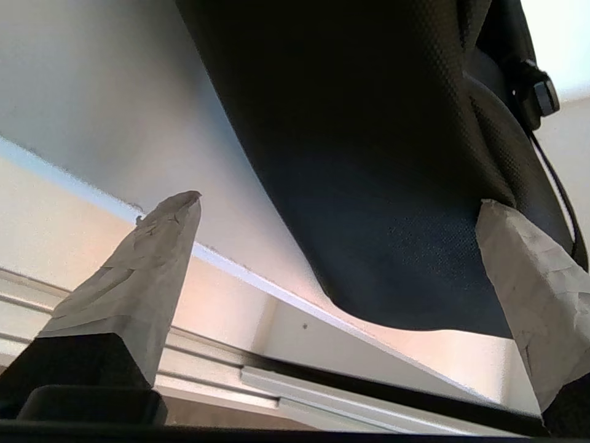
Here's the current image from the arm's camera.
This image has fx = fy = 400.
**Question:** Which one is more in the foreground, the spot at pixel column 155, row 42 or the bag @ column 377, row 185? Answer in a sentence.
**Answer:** Looking at the spot at pixel column 155, row 42 and the bag @ column 377, row 185, the camera sits closer to the bag @ column 377, row 185.

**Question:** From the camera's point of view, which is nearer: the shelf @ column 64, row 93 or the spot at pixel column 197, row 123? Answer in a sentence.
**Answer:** In the comparison between the shelf @ column 64, row 93 and the spot at pixel column 197, row 123, the closer to the camera is the shelf @ column 64, row 93.

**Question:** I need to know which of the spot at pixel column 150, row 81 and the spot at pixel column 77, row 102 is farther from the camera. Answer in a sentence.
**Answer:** Of the two, the spot at pixel column 150, row 81 and the spot at pixel column 77, row 102, the farther is the spot at pixel column 150, row 81.

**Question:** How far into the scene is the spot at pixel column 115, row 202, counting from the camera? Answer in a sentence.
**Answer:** The distance between the camera and the spot at pixel column 115, row 202 comes out to 13.5 cm.

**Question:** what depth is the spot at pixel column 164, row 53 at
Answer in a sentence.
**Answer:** Relative to the camera, the spot at pixel column 164, row 53 sits at a depth of 15.3 cm.

